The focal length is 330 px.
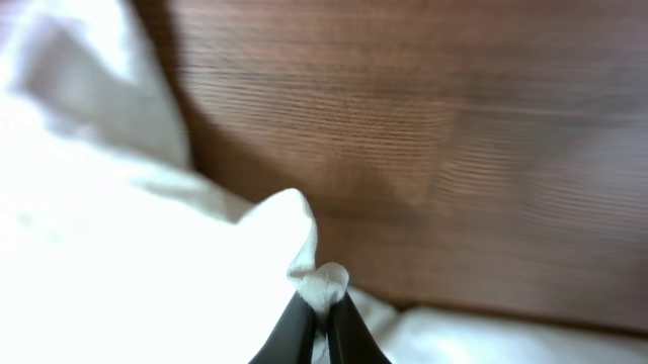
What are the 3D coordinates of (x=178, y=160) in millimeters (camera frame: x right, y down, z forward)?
(-61, -9, 137)

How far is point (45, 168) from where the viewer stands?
0.140 m

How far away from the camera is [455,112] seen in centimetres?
12.7

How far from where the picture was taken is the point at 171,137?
13.5 centimetres

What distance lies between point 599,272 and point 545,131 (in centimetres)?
7.3

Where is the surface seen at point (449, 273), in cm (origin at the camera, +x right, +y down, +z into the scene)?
(5.7, 4.2, 15.1)

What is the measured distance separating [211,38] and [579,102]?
0.465 feet

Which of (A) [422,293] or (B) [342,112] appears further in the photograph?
(A) [422,293]

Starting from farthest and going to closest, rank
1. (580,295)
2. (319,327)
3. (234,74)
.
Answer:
(580,295) > (234,74) > (319,327)

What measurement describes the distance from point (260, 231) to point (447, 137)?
8.6 cm

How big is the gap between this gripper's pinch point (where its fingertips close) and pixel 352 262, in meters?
0.058

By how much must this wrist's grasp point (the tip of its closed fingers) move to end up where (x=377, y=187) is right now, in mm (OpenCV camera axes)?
(23, -32, 44)

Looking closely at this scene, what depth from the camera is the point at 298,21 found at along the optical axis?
4.73 inches

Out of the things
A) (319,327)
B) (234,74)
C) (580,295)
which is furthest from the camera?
(580,295)

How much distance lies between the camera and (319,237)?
149mm

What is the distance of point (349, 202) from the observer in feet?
0.466

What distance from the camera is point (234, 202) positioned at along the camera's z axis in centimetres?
13.9

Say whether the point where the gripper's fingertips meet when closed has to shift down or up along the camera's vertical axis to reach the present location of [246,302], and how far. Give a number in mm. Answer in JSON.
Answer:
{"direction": "down", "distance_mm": 23}

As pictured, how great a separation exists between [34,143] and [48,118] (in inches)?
0.53

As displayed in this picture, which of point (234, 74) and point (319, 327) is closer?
point (319, 327)

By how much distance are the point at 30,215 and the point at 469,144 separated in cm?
19.7

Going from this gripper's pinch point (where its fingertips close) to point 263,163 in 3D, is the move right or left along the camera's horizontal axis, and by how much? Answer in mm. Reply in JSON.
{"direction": "left", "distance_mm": 25}

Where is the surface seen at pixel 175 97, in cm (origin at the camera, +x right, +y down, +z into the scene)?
(-6.0, -3.4, 13.2)

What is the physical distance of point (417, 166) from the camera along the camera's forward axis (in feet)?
0.444

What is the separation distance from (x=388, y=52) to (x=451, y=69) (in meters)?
0.024

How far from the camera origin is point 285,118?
5.20 inches
